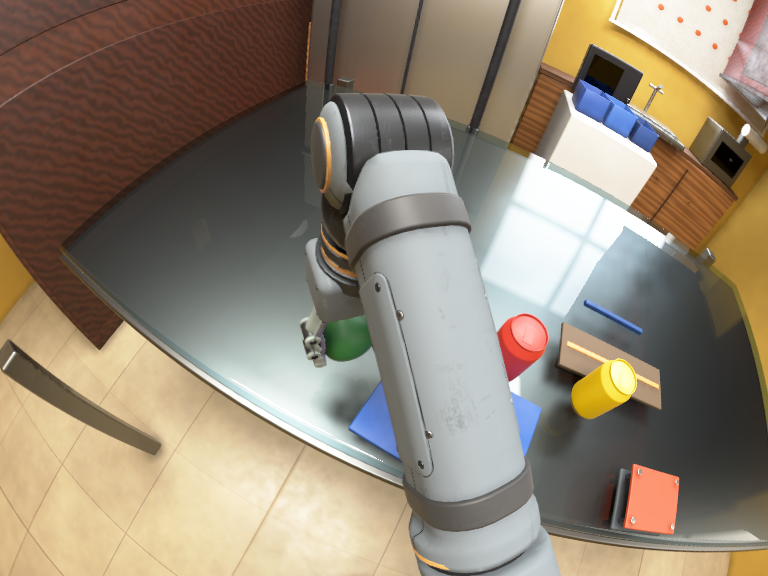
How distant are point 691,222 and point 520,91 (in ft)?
6.373

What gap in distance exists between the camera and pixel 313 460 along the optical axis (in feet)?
3.333

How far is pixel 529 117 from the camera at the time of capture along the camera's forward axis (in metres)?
1.946

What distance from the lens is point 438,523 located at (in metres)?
0.118

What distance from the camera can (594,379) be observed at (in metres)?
0.390

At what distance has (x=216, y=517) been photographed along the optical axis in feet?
2.702

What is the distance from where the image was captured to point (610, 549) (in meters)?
0.861

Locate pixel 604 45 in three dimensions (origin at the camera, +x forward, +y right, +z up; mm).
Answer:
(1620, 1633, 1795)

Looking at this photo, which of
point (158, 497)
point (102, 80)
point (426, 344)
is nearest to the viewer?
point (426, 344)

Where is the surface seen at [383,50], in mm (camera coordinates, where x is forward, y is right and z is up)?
(1287, -2, 1110)

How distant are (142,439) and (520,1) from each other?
2044 millimetres

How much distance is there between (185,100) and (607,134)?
1.898 meters

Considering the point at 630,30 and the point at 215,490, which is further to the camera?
the point at 630,30

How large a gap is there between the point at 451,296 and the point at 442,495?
8.4cm

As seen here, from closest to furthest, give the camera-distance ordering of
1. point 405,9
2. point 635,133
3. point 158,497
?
point 158,497 → point 405,9 → point 635,133

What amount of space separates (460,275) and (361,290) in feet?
0.167

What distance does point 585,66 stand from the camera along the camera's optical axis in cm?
144.8

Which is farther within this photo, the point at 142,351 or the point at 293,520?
the point at 142,351

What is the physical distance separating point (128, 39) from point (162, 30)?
5.61 inches

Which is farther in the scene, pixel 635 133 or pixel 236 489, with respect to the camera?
pixel 635 133

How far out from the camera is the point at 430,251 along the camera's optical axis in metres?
0.134

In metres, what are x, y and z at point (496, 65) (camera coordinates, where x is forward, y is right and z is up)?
(1.093, 0.457, 0.904)

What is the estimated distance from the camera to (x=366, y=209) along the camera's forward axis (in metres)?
0.140
